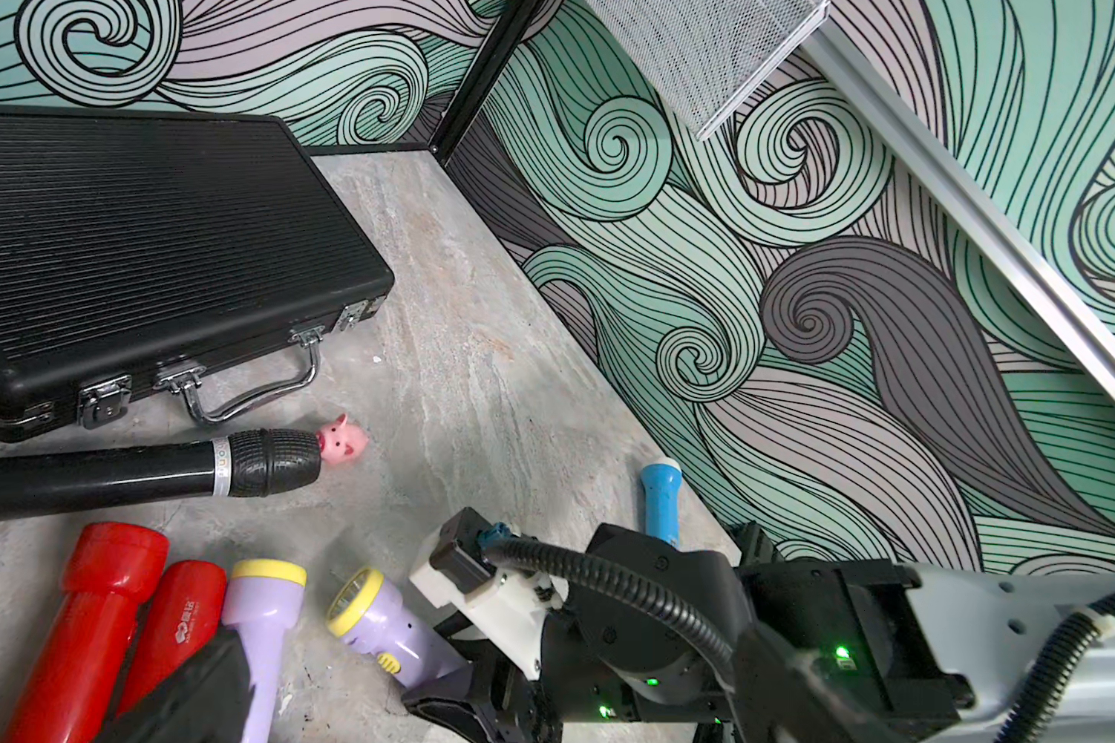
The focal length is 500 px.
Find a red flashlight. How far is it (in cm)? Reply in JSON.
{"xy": [120, 555], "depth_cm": 27.2}
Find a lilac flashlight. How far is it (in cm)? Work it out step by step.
Position in the image: (373, 623)
Opposite edges: (342, 588), (433, 679)
Apparent size = √((433 - 342)² + (679 - 588)²) = 129 px
True size ≈ 8.4 cm
Depth = focal length · true size / apparent size = 500 · 8.4 / 129 = 32.6 cm
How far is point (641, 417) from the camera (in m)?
0.791
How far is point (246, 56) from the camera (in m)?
0.487
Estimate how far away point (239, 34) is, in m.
0.466
